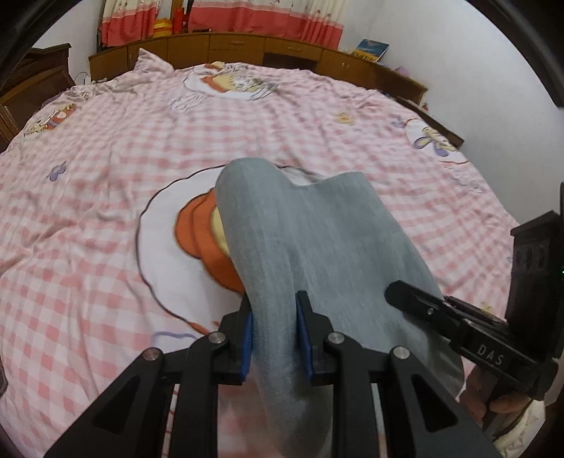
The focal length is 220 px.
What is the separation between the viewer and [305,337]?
0.082 m

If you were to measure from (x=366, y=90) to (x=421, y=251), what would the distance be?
2.453ft

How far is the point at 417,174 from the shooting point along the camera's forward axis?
16.42 inches

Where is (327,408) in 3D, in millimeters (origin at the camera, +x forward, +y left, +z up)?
(80, -27, -82)

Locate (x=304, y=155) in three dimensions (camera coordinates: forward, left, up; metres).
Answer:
(0.354, -0.055, 0.149)

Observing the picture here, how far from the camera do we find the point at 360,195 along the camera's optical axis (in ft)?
0.573

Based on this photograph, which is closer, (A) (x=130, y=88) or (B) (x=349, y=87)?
(A) (x=130, y=88)

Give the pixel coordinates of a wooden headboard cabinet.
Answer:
(246, 44)

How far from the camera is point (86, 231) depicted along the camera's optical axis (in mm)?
214

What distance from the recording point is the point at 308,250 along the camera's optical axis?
5.54 inches

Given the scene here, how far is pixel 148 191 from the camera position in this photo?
0.266 m

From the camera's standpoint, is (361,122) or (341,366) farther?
(361,122)

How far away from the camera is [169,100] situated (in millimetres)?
419

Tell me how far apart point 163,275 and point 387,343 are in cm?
20.0

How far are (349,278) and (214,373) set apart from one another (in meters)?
0.108

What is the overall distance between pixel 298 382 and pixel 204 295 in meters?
0.126

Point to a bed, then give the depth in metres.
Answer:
[105, 218], 0.230 metres

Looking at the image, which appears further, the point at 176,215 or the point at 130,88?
the point at 130,88

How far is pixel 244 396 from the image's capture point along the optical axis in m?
0.135
